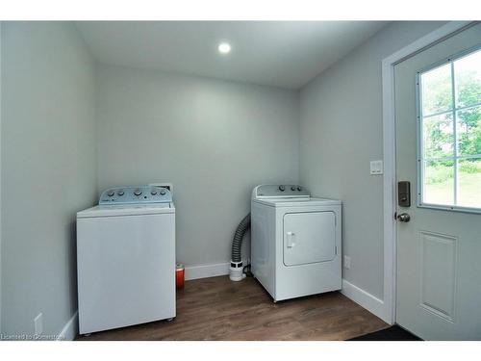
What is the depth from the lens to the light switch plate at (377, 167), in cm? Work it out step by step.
Edges: (376, 160), (376, 175)
Real size parallel to the image plane ≈ 12.1 cm
Apparent size = 175 - 160 = 15 px
Focal length ≈ 200 px
Distance from the camera = focal length × real size / apparent size = 200 × 12.1 / 15 = 161.3 cm
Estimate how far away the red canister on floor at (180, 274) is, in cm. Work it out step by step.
Edges: (180, 264), (180, 288)
Real size parallel to the image plane ≈ 25.8 cm
Apparent size = 288 - 264 = 24 px
Distance from the camera = focal length × real size / apparent size = 200 × 25.8 / 24 = 215.0 cm
